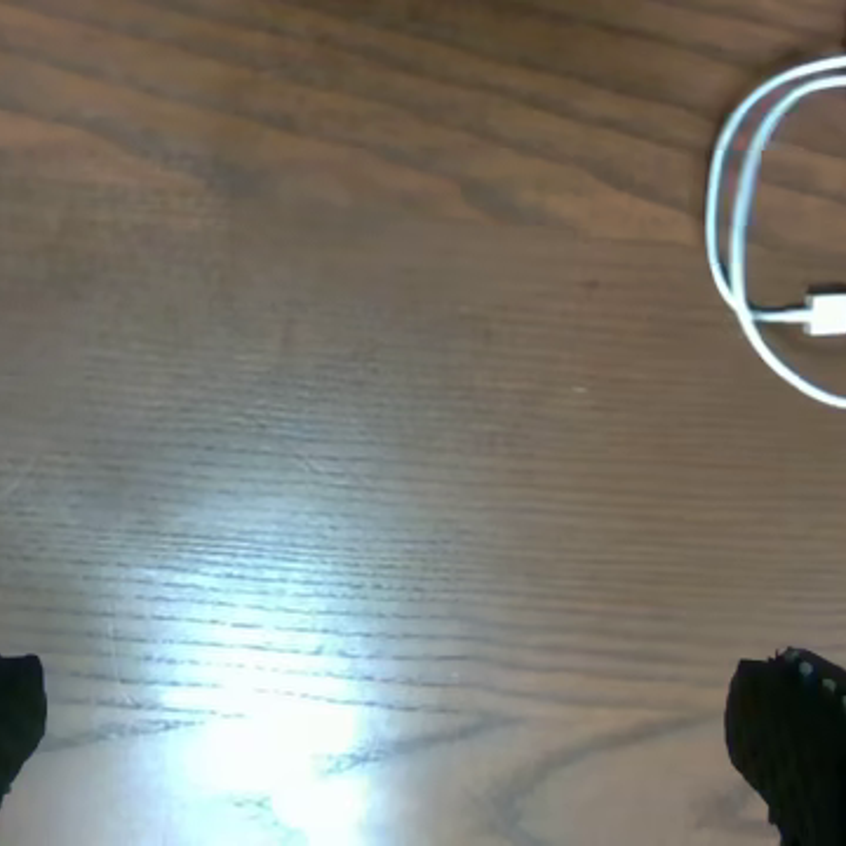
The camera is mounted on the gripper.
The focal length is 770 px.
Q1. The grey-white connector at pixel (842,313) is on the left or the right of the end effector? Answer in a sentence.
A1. With respect to the fingers, the grey-white connector at pixel (842,313) is located on the right.

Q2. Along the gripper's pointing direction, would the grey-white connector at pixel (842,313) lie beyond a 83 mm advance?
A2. yep

